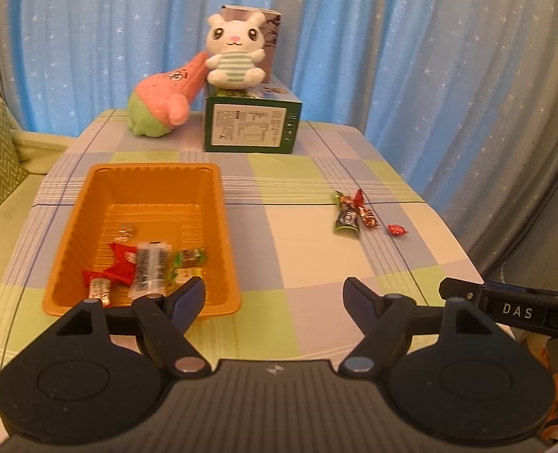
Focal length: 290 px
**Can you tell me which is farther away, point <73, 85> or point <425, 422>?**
Point <73, 85>, I'd say.

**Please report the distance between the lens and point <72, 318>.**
Around 2.8 inches.

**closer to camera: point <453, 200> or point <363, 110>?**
Point <363, 110>, it seems.

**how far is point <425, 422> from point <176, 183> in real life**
Close to 18.0 inches.

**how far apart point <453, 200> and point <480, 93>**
They're about 19.7 inches apart.

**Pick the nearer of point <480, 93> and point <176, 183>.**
Point <176, 183> is the nearer one.

